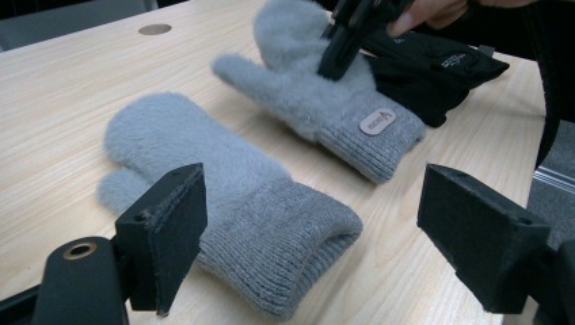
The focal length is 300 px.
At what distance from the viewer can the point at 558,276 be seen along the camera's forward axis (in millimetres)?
59

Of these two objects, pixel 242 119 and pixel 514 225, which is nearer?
pixel 514 225

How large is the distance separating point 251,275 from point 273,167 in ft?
0.285

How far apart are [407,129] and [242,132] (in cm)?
14.4

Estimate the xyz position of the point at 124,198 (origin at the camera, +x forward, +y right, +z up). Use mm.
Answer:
(203, -113, -25)

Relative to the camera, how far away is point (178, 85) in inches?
13.17

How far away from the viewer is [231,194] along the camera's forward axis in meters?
0.188

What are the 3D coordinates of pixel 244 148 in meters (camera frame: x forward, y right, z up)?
(0.224, -0.033, 0.011)

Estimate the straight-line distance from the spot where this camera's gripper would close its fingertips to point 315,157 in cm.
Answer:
13.9

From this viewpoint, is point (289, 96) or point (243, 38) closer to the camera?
point (289, 96)

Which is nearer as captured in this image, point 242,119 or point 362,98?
point 362,98

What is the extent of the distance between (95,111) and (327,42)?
0.783 feet

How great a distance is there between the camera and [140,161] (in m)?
0.216

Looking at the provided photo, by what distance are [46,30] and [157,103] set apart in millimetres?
1456

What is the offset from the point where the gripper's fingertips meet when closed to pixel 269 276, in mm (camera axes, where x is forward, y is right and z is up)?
(26, -18, -47)

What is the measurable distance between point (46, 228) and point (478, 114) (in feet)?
1.265

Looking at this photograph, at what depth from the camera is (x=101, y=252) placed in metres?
0.061

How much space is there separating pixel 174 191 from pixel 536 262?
87 mm

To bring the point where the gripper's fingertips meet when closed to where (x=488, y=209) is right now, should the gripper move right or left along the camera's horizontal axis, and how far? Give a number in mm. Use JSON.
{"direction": "right", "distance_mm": 39}

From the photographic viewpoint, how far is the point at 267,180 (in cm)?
19.9

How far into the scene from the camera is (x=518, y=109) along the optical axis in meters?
0.309

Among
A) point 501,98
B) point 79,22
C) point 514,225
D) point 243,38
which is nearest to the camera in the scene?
point 514,225

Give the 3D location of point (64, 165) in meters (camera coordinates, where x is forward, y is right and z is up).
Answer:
(0.241, -0.184, -0.003)

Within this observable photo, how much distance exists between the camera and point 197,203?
3.55 inches

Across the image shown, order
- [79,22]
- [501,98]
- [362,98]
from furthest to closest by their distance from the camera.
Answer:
[79,22] > [501,98] > [362,98]

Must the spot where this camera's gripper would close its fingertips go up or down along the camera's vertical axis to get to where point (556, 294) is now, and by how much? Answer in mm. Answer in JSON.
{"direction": "down", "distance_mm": 19}

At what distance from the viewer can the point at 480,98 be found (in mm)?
322
